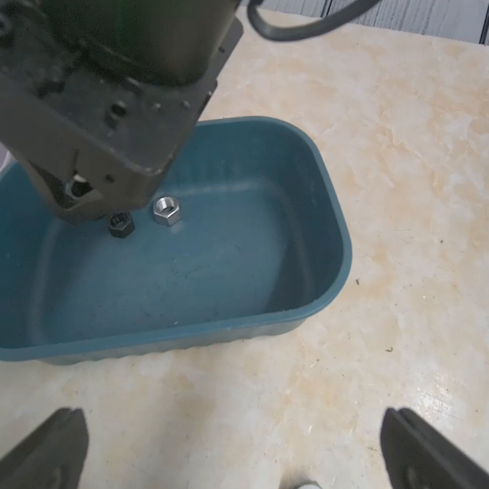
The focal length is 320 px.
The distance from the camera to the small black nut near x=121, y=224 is 27.4 cm.
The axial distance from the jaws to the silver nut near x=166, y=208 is 20.0 cm.
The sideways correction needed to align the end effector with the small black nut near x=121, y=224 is 8.6 cm to the left.
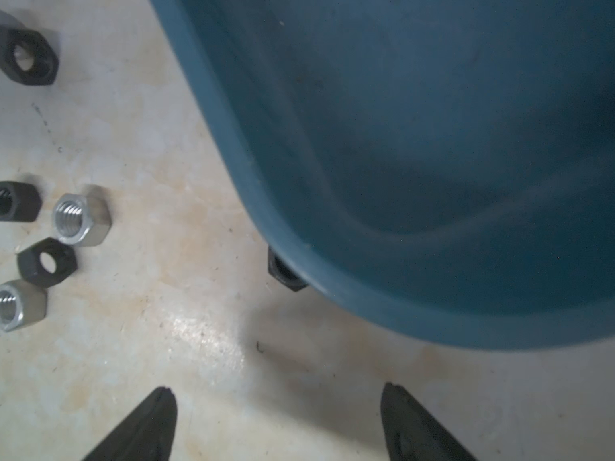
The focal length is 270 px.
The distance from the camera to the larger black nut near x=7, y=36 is 12.8 cm.
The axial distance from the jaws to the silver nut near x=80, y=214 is 6.3 cm.
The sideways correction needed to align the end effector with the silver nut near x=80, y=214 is 10.1 cm to the left.
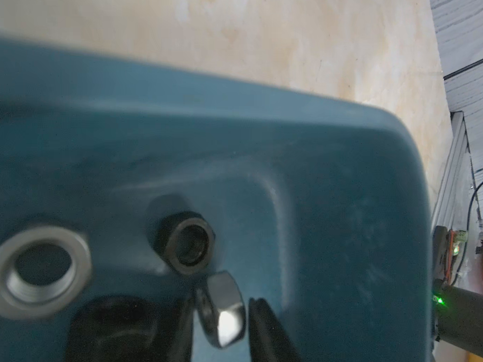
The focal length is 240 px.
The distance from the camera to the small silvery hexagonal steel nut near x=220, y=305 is 8.2 cm.
